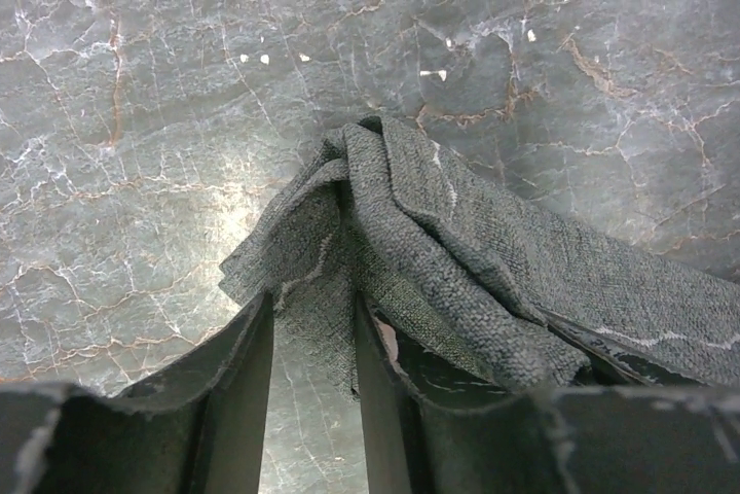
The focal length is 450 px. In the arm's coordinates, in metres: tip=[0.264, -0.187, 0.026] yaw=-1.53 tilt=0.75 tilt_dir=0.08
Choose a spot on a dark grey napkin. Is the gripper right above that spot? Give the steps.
Dark grey napkin: at (389, 225)
Spot straight below the gripper: (312, 301)
Gap right in the picture ≈ 0.021 m
Gap up in the picture ≈ 0.029 m
Picture right, in the arm's axes = (cos(yaw), sin(yaw)) = (cos(-1.53), sin(-1.53)) = (0.041, -0.999)
Picture up, in the arm's axes = (-sin(yaw), cos(yaw)) = (0.999, 0.041)
Move = gap right · picture right + gap up · picture up = 0.021 · (0.041, -0.999) + 0.029 · (0.999, 0.041) = (0.030, -0.020) m
Target = tip + move = (0.264, -0.187) + (0.030, -0.020) = (0.294, -0.207) m
Distance to move = √(0.030² + (-0.020)²) = 0.036 m
Lined up (within 0.02 m)? 0.036 ≥ 0.02, so no
